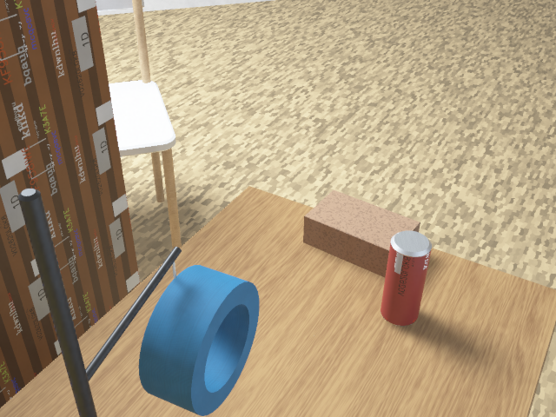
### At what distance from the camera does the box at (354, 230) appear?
96.3 cm

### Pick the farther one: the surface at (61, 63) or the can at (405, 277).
the surface at (61, 63)

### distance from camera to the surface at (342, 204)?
101.9 cm

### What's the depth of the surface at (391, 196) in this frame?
229.2 cm

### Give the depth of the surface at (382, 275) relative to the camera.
95.8 cm

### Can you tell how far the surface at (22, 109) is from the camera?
106.5 cm

